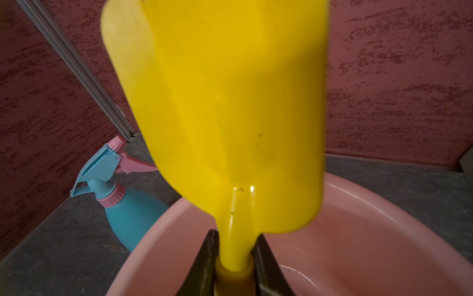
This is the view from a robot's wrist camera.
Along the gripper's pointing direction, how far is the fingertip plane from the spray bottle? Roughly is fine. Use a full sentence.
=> Counting only the direction the gripper points, the spray bottle is ahead of the jaw tips by 0.11 meters.
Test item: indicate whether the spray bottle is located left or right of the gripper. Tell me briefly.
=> The spray bottle lies to the gripper's left.
